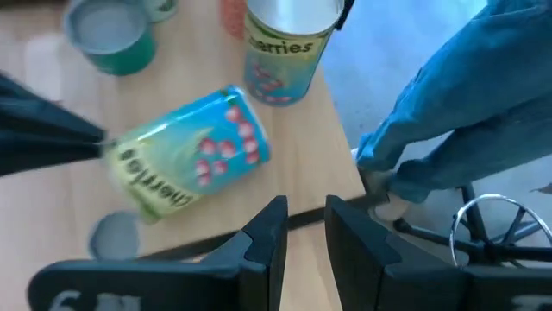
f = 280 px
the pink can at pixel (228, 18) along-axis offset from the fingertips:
20.0 centimetres
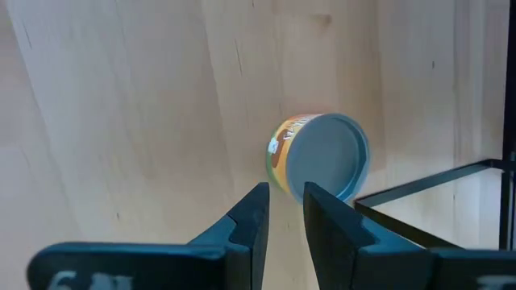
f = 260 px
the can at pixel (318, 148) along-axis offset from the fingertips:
6.3 centimetres
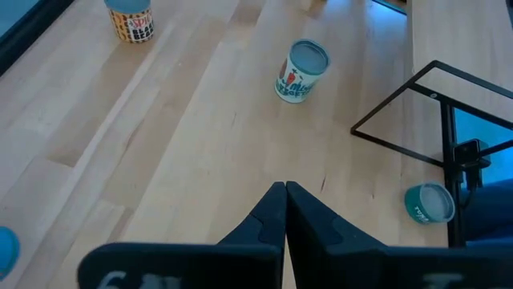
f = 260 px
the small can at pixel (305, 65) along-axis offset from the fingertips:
31.1 centimetres
